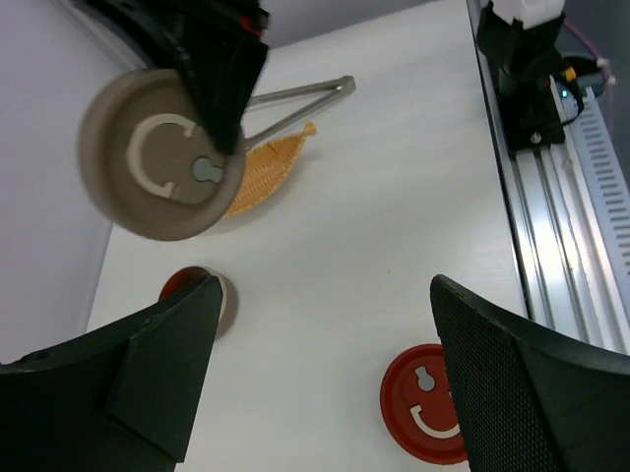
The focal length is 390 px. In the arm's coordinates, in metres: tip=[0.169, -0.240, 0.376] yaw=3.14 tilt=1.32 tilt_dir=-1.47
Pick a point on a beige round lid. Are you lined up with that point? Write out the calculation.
Beige round lid: at (154, 172)
Spot straight below the gripper: (443, 370)
Error right in the picture ~ -0.128 m
Error up in the picture ~ 0.098 m
Picture right, in the arm's axes = (cos(yaw), sin(yaw)) = (cos(3.14), sin(3.14)) = (-1.000, 0.002)
Picture up, in the arm's axes = (-sin(yaw), cos(yaw)) = (-0.002, -1.000)
Move = error right * picture right + error up * picture up = -0.128 * (-1.000, 0.002) + 0.098 * (-0.002, -1.000) = (0.128, -0.098) m
Goal = tip + move = (0.169, -0.240) + (0.128, -0.098) = (0.297, -0.338) m
Distance to move = sqrt(0.128**2 + (-0.098)**2) = 0.161 m
Lined up (within 0.02 m)? 0.161 >= 0.02, so no
